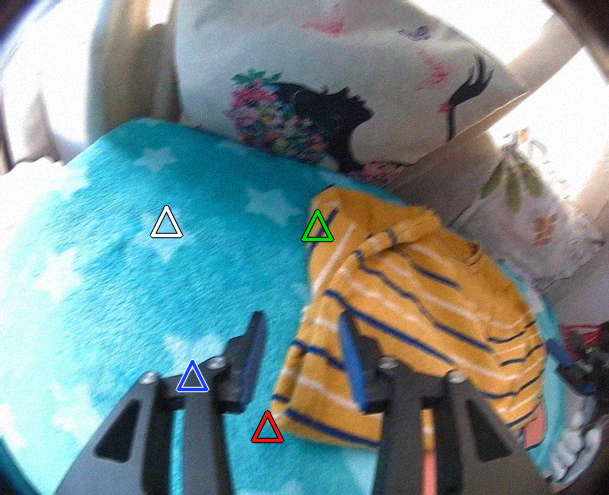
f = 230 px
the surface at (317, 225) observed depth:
0.20 m
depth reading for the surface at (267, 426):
0.12 m
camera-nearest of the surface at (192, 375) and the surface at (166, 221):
The surface at (192, 375)
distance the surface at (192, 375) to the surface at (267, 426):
0.09 m
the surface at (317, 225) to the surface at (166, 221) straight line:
0.14 m
